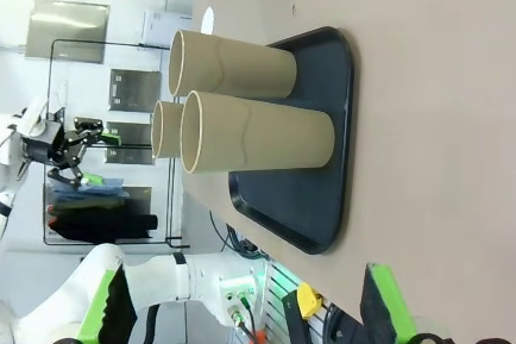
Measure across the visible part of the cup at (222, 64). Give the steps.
Real span ≈ 16.5 cm
Opposite edges: (170, 63), (296, 67)
Span in pixels = sqrt((296 - 170)^2 + (67 - 63)^2) = 126 px
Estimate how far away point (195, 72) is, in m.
0.50
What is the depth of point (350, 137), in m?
0.45
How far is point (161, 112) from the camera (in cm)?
65.0
